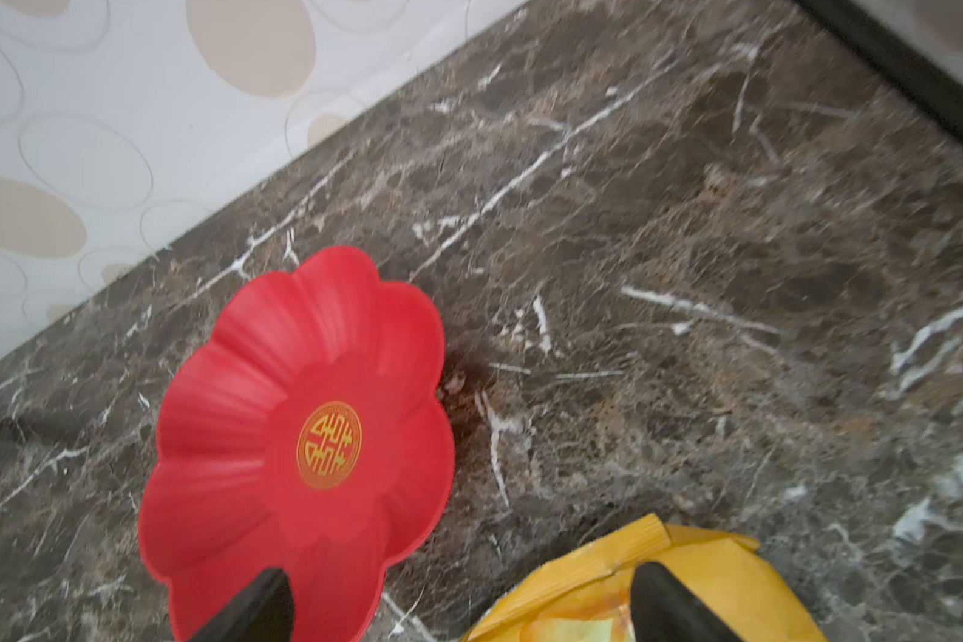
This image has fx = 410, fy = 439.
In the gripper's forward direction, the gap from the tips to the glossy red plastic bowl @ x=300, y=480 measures 17.3 cm.
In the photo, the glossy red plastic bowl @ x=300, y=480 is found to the left of the gripper.
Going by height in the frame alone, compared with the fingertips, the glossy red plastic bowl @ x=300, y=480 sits higher.
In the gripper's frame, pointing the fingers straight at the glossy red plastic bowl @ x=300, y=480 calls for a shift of 12.4 cm to the left and 12.8 cm down.
